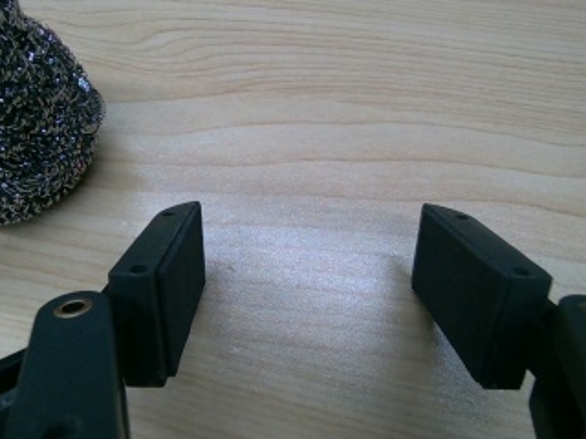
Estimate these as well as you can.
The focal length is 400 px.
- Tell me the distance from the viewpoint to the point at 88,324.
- 5.7 centimetres.
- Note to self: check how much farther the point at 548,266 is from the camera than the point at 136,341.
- 5.1 centimetres.
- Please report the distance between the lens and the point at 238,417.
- 9.3 centimetres.
